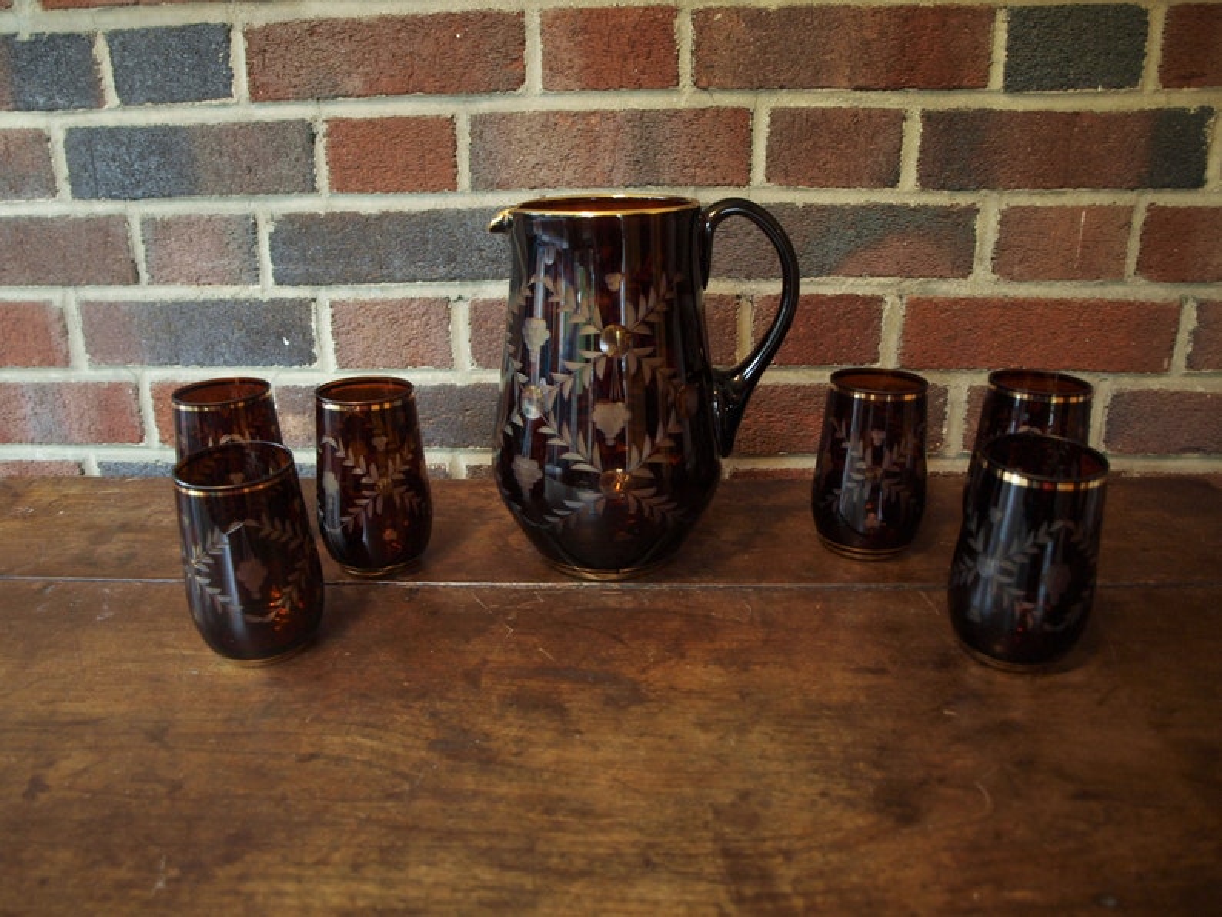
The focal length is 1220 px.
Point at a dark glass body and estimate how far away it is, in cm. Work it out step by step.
Location: (619, 376)
Edge pixels: (594, 576), (637, 197)
Size in the image = √((637 − 594)² + (576 − 197)²) = 381 px
True size ≈ 22.0 cm
Distance = focal length × true size ÷ size in the image = 1220 × 22.0 ÷ 381 = 70.4 cm
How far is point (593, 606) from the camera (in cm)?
72.7
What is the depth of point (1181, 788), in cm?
57.5
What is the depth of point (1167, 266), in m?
0.90
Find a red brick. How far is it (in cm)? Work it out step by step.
Location: (844, 48)
Edge pixels: (696, 48), (991, 45)
Size in the image = √((991 − 696)² + (48 − 45)²) = 295 px
True size ≈ 20.7 cm
Distance = focal length × true size ÷ size in the image = 1220 × 20.7 ÷ 295 = 85.6 cm
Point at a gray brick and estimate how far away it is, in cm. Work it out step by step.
Location: (191, 159)
Edge pixels: (68, 162), (311, 156)
Size in the image = √((311 − 68)² + (162 − 156)²) = 243 px
True size ≈ 18.3 cm
Distance = focal length × true size ÷ size in the image = 1220 × 18.3 ÷ 243 = 91.9 cm
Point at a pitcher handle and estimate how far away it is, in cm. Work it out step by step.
Location: (771, 342)
Edge pixels: (728, 453), (753, 203)
Size in the image = √((753 − 728)² + (453 − 203)²) = 251 px
True size ≈ 15.4 cm
Distance = focal length × true size ÷ size in the image = 1220 × 15.4 ÷ 251 = 74.9 cm
